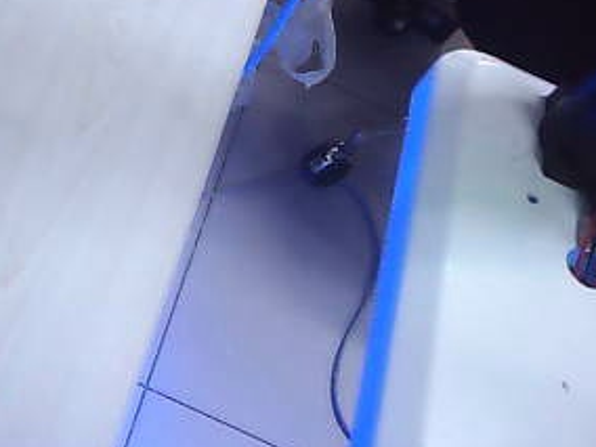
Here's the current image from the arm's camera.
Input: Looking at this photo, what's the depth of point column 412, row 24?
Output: about 1641 millimeters
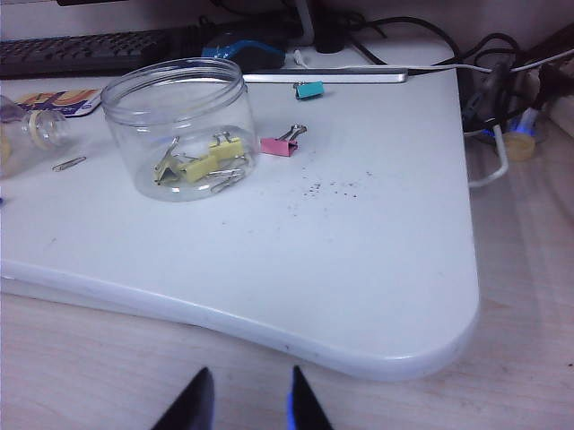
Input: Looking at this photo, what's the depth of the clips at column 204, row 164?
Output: about 277 millimeters
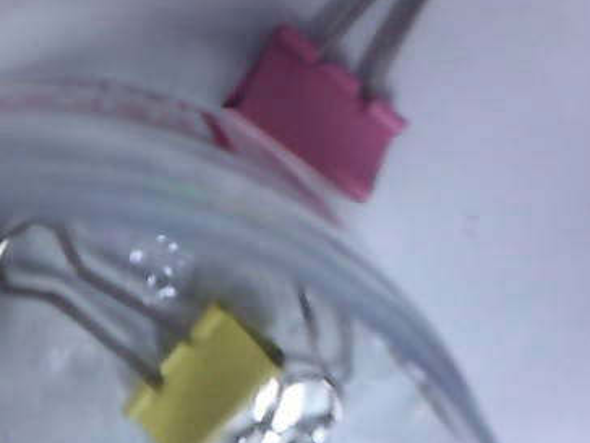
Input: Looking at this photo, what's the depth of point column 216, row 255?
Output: about 127 millimeters
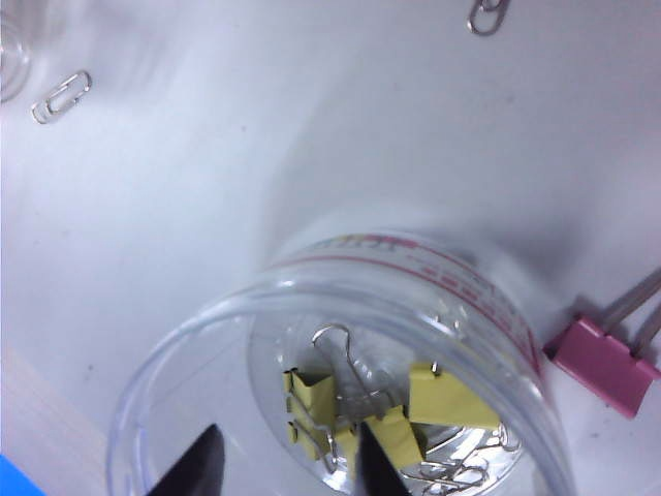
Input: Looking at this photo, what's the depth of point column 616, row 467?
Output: about 142 millimeters
